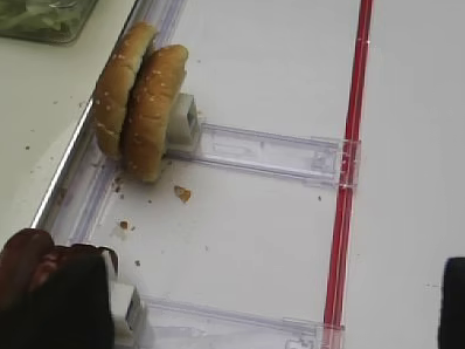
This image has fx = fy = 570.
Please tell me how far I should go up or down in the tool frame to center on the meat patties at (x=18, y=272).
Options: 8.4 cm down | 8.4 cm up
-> 8.4 cm down
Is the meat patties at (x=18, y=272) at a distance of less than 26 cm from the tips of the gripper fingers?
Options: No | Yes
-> Yes
